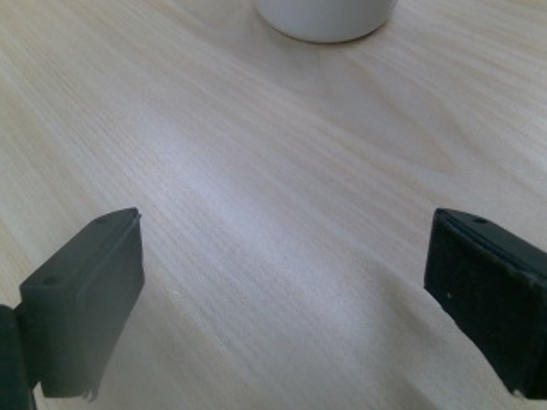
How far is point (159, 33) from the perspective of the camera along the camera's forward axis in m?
0.181

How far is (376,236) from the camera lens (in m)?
0.132

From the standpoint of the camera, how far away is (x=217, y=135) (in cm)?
15.2

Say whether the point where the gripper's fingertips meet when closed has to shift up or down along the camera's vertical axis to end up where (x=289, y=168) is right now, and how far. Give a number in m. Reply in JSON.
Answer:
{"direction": "up", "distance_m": 0.021}

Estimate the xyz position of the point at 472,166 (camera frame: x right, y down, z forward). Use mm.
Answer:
(76, -15, 146)

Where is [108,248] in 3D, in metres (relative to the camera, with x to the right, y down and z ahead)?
(-0.034, 0.009, 0.075)

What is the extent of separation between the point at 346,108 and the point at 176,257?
0.302 ft

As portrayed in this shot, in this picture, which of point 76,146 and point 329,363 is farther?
point 76,146

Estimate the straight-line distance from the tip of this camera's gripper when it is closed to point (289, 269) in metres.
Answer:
0.021

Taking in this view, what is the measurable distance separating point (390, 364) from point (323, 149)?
80 mm

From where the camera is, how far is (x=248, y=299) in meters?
0.122

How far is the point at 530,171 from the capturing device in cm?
14.5

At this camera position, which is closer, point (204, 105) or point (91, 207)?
point (91, 207)

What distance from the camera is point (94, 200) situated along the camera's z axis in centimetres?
13.7

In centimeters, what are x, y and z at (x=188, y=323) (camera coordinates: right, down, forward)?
(-2.7, 3.8, 11.8)

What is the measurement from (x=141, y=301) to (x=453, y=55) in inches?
6.66

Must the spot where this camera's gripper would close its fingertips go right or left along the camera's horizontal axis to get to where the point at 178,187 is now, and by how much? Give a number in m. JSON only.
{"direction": "left", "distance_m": 0.038}

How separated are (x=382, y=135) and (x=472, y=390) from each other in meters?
0.093

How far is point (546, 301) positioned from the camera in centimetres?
6.5

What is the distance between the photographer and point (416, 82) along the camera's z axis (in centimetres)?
16.6

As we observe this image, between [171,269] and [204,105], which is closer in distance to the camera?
[171,269]

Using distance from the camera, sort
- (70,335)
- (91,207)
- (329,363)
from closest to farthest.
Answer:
(70,335) → (329,363) → (91,207)

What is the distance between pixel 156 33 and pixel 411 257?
0.512 ft

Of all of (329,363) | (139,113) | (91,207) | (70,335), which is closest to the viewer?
(70,335)

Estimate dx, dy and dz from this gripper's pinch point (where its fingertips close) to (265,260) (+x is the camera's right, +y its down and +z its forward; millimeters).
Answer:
(-5, 13, 15)

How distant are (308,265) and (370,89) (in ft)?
0.278

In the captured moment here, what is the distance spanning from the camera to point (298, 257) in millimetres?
129
